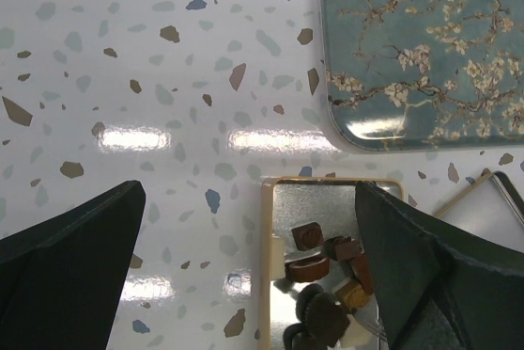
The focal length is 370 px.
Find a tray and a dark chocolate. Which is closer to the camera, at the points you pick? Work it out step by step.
Tray: pixel (442, 43), depth ≈ 38.1 cm
Dark chocolate: pixel (309, 234), depth ≈ 32.3 cm
Depths: 32.3 < 38.1
Answer: dark chocolate
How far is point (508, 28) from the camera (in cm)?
39.8
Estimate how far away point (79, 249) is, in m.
0.096
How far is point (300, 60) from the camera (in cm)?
35.8
